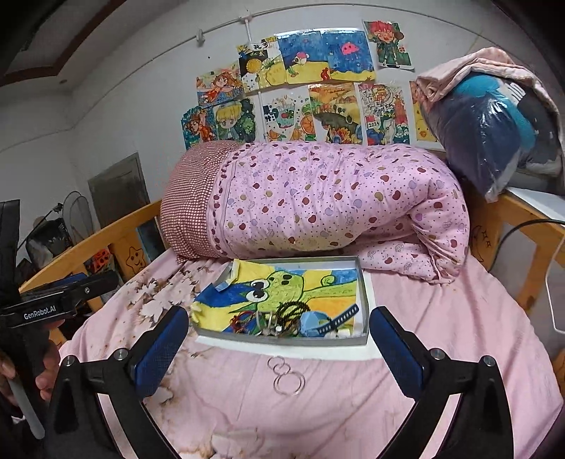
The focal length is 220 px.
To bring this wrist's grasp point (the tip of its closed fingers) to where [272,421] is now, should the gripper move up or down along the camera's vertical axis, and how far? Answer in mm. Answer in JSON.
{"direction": "down", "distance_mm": 213}

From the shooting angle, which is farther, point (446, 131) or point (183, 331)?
point (446, 131)

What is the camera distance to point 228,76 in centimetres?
96.4

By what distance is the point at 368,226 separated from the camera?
0.455 metres

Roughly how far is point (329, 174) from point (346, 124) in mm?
721

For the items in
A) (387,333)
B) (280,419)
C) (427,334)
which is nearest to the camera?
(387,333)

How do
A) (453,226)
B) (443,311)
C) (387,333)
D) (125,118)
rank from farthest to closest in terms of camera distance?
(125,118) → (453,226) → (443,311) → (387,333)

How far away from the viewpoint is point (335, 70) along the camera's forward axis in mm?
852

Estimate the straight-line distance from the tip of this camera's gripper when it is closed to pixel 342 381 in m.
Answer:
0.248

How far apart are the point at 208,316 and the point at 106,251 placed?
2183 mm

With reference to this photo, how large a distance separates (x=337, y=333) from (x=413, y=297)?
204mm

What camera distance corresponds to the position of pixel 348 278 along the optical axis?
49.8cm

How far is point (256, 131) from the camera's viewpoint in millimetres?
1102

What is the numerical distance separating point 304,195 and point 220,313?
336 mm

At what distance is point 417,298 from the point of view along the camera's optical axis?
1.247 ft

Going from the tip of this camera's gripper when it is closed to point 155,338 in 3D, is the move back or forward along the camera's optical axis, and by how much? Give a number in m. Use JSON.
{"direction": "back", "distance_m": 0.055}

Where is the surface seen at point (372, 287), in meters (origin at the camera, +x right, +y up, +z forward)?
(0.214, -0.097, 0.461)

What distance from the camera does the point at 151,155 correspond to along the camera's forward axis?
128.4 cm

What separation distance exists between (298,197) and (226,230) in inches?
8.48

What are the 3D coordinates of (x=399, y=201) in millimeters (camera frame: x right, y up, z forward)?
(249, 91, 393)

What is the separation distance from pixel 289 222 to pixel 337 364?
1.076 ft

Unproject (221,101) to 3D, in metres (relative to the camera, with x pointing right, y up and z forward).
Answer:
(-0.337, 0.853, 1.042)

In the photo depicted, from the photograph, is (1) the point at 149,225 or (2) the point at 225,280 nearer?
(2) the point at 225,280

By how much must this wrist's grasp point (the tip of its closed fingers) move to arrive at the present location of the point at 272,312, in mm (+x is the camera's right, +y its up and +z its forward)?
(-15, -106, 320)

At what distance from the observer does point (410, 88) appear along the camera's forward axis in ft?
2.621

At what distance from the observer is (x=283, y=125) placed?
1064 mm

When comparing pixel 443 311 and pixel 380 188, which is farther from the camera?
pixel 380 188
